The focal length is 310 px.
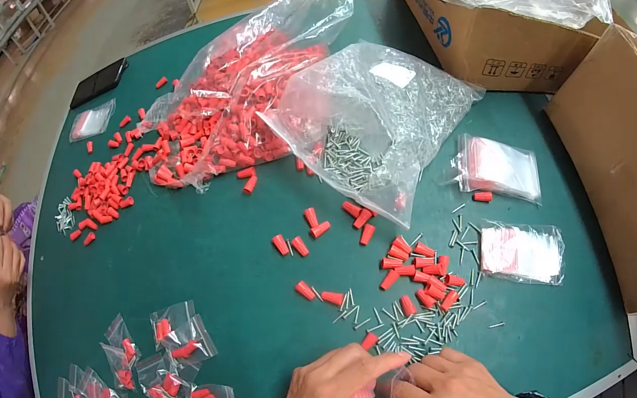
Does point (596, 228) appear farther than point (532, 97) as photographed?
No

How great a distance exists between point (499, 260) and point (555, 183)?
0.166 m

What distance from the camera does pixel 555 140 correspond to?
14.74 inches

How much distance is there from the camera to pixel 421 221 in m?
0.348

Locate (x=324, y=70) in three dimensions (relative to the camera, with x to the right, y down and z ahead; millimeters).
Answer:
(3, -153, 350)

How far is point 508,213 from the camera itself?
33.6 cm

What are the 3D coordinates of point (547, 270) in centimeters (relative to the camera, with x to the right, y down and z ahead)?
(27.2, 7.9, 29.4)

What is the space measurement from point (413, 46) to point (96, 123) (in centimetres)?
60.2

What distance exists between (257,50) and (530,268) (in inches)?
19.13

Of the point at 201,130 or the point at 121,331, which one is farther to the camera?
the point at 201,130

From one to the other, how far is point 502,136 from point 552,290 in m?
0.225

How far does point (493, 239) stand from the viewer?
318 millimetres

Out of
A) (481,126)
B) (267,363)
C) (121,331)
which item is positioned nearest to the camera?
(267,363)

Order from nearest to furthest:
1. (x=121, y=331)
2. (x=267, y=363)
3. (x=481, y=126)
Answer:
(x=267, y=363) → (x=121, y=331) → (x=481, y=126)

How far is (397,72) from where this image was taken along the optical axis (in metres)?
0.373

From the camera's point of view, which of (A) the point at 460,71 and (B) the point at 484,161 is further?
(A) the point at 460,71

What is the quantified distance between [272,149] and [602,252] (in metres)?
0.474

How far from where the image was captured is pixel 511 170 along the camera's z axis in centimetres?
34.5

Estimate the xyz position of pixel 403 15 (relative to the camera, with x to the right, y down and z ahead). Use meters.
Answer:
(0.149, -0.368, 0.523)

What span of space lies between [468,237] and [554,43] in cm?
31.4

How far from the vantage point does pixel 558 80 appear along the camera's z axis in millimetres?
371

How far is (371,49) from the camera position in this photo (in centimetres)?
42.8

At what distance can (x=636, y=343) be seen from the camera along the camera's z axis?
0.231 metres
